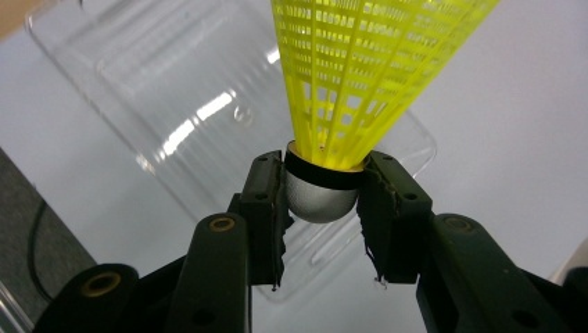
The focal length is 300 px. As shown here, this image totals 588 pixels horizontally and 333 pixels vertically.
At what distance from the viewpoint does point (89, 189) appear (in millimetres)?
265

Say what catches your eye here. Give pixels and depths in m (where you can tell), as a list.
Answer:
- silver cork [321, 196]
- box [160, 118]: 0.273 m

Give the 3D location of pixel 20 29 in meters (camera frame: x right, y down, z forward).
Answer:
(-0.247, -0.123, 0.270)

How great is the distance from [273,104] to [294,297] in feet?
0.577

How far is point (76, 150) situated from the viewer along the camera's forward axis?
267 millimetres

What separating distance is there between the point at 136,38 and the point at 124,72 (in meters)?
0.035

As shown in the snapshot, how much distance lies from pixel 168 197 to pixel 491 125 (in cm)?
31.5

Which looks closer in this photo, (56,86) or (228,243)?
(228,243)

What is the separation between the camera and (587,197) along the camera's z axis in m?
0.295

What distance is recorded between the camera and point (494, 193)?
0.289 metres

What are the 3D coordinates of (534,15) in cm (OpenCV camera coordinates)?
(24.7, -15.5, 30.7)

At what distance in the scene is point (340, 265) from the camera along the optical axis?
273mm

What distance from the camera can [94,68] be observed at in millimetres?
272

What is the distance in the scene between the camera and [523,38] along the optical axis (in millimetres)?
304

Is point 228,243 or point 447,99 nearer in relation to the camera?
point 228,243

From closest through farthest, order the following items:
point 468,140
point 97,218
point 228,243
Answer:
1. point 228,243
2. point 97,218
3. point 468,140

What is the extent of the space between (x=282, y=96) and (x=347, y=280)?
180 mm

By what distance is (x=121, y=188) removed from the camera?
0.267 meters
